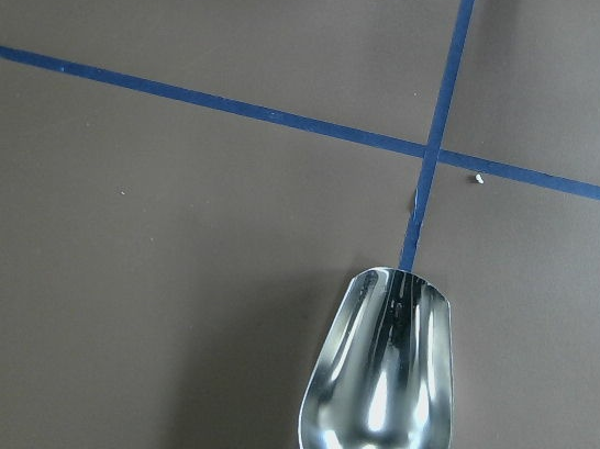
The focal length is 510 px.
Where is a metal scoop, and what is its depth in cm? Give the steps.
Pixel: (379, 388)
Opposite edges: (319, 358), (451, 358)
Apparent size = 451 - 319 = 132 px
Real size ≈ 9.0 cm
Depth = focal length · real size / apparent size = 510 · 9.0 / 132 = 34.8 cm
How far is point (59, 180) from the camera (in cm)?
37.5
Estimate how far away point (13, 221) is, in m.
0.371
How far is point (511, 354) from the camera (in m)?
0.362
